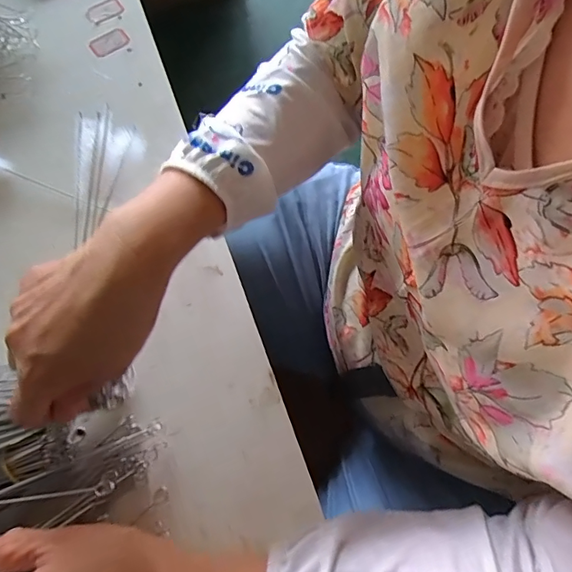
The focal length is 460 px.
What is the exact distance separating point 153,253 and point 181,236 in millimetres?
18

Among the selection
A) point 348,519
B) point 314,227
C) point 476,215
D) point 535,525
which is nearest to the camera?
point 476,215

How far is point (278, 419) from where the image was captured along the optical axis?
34.4cm

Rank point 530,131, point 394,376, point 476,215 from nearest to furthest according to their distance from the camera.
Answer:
point 530,131 < point 476,215 < point 394,376

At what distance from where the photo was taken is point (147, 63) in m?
0.43

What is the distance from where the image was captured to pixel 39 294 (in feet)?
0.83

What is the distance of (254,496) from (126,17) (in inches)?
17.72

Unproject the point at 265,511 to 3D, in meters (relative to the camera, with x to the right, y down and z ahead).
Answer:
(-0.014, 0.151, 0.325)

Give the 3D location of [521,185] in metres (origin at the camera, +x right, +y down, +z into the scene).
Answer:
(0.100, -0.043, 0.193)

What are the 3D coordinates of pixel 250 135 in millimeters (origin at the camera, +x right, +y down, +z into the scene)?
(-22, -94, 279)

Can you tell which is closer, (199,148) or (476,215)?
(476,215)

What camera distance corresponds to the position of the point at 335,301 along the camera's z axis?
41.0cm

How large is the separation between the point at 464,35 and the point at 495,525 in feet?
0.89

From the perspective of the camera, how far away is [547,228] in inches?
7.43

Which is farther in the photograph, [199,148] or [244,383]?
[244,383]

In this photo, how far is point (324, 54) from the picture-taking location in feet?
0.95

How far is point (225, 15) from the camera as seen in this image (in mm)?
1355

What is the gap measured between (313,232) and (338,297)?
9.3 centimetres

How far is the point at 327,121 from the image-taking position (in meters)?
0.31

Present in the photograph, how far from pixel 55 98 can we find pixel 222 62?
3.903 ft

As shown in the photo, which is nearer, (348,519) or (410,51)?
(410,51)

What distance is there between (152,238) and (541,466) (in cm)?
20.7

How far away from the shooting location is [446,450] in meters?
0.35
